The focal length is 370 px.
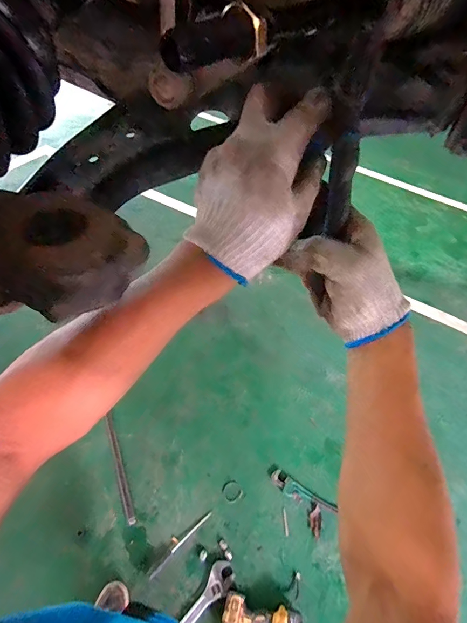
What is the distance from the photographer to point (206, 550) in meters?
1.29

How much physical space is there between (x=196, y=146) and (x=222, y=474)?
142.3 cm

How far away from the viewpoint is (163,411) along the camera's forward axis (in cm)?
164.7

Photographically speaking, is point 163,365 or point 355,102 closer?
point 355,102

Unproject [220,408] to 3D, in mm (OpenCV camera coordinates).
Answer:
(-61, 450, 1696)

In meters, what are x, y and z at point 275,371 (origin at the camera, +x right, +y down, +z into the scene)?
(0.217, 0.308, 1.879)

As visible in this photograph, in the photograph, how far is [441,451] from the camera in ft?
5.54

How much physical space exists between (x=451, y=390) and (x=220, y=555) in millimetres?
1537

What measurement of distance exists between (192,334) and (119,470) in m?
0.76

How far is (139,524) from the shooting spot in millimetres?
1317

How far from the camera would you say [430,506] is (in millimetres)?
272

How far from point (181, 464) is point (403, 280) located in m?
1.93

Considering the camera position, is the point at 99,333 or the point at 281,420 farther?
the point at 281,420

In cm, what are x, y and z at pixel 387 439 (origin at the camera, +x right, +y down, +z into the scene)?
(12.5, 10.3, 29.6)

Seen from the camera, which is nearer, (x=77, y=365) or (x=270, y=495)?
(x=77, y=365)

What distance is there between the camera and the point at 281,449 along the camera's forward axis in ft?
5.17

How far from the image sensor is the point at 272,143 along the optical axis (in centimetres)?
24.2

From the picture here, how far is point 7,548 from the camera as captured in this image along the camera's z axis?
117.0 centimetres

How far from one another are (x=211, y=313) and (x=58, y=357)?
69.72 inches

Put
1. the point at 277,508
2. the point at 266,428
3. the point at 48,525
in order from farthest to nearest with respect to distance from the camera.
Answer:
the point at 266,428 → the point at 277,508 → the point at 48,525

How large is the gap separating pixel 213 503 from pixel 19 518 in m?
0.67

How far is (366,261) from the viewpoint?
295mm

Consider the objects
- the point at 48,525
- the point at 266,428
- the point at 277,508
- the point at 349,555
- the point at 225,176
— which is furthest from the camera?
the point at 266,428
